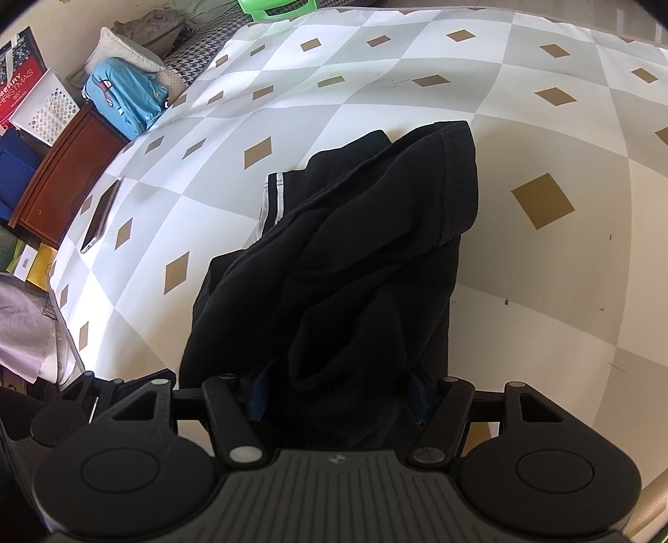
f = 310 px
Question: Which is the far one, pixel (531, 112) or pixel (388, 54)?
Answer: pixel (388, 54)

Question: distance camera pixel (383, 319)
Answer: 12.7 centimeters

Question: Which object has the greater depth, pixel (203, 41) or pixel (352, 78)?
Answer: pixel (203, 41)

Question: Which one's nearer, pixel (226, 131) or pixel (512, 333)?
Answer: pixel (512, 333)

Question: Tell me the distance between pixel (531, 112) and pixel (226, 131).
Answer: 42.5 centimeters

